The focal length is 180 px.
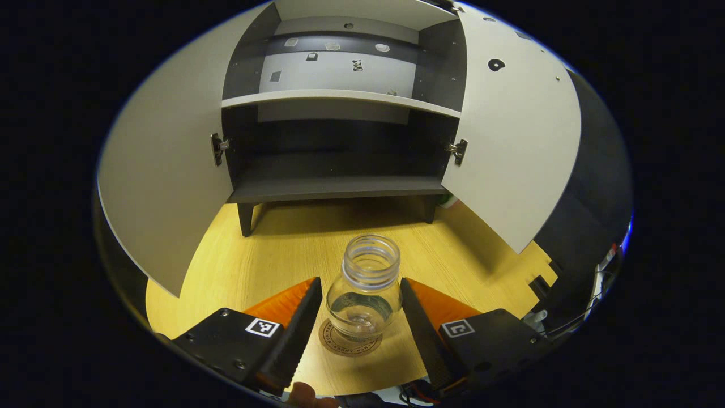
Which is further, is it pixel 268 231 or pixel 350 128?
pixel 350 128

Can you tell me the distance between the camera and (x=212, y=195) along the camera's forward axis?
197 millimetres

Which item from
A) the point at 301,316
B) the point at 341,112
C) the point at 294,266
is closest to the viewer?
the point at 301,316

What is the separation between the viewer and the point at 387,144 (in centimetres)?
54.0

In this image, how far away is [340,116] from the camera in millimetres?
459

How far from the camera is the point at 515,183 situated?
18.9 cm

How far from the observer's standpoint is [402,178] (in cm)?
36.4

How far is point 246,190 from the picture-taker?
27.6 cm

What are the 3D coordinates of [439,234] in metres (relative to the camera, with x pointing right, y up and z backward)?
(0.183, -0.072, -0.392)

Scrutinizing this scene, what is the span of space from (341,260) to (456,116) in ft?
1.238

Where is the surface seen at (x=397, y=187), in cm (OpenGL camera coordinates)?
(6.7, 4.3, -32.8)

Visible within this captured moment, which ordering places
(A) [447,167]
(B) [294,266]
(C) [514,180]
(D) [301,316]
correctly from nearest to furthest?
(D) [301,316] < (C) [514,180] < (B) [294,266] < (A) [447,167]

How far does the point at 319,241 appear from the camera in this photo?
0.351 metres

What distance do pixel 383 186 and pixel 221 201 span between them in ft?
0.924

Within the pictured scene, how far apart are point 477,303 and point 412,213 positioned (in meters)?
0.294

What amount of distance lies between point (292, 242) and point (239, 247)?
11.9 cm

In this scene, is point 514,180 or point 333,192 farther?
point 333,192

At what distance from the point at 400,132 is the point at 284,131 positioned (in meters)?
0.356

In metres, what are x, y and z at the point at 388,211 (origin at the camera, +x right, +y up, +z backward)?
(0.070, -0.011, -0.456)

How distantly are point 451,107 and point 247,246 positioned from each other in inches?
22.00

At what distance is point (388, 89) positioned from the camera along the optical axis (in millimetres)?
447

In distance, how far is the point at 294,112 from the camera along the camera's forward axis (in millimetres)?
419

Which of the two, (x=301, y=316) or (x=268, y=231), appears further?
(x=268, y=231)
